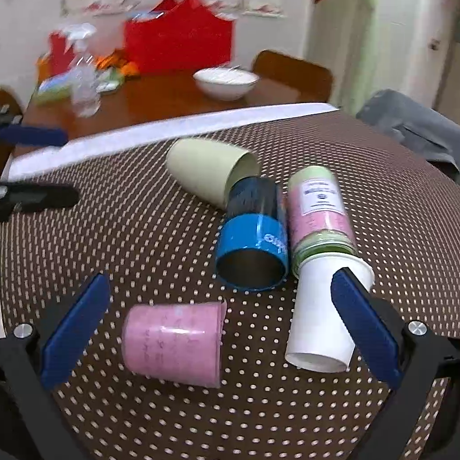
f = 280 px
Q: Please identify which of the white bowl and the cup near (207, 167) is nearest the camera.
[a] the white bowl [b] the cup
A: [b]
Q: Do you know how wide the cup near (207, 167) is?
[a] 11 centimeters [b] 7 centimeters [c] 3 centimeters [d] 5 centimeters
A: [b]
